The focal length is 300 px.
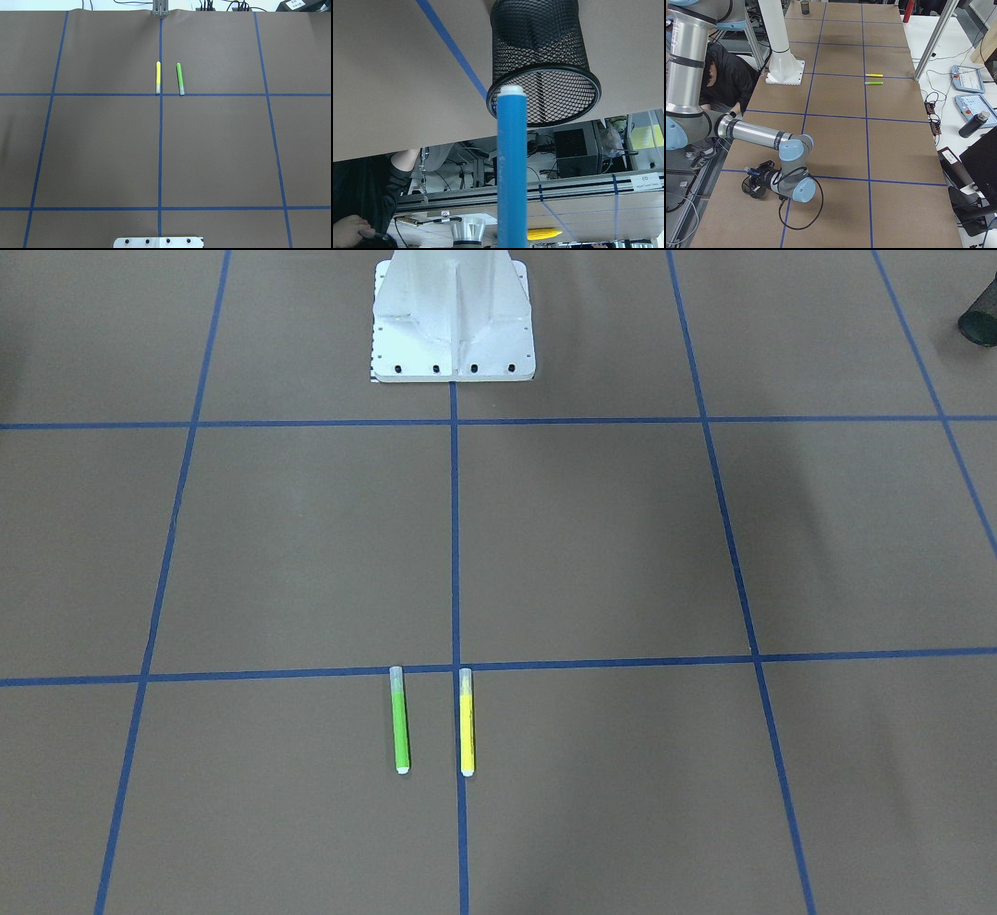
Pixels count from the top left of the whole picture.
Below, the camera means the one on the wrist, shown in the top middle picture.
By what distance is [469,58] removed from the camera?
13.48 inches

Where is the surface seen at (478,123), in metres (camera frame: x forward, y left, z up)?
(0.479, 0.032, 0.001)

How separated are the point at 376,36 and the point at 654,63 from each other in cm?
31.6

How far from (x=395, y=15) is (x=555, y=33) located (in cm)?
15.5

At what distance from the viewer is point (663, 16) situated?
0.296 m

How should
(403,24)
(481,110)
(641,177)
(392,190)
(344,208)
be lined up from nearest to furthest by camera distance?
(403,24) < (481,110) < (344,208) < (641,177) < (392,190)

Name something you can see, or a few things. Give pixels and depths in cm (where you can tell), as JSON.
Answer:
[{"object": "black mesh cup", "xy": [538, 27]}, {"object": "blue marker", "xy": [511, 181], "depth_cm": 14.0}]

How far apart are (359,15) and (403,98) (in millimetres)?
148

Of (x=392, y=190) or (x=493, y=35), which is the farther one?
(x=392, y=190)

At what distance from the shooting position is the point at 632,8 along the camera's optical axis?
286 mm

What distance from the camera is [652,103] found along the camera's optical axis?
437 millimetres

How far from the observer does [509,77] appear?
0.219 metres

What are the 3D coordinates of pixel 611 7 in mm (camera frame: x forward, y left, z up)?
(284, -106, 110)

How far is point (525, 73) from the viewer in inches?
8.44

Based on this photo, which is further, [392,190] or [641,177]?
[392,190]

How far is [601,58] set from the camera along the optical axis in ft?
1.148

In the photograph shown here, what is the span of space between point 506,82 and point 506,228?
0.116m

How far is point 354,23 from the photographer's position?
29.0cm
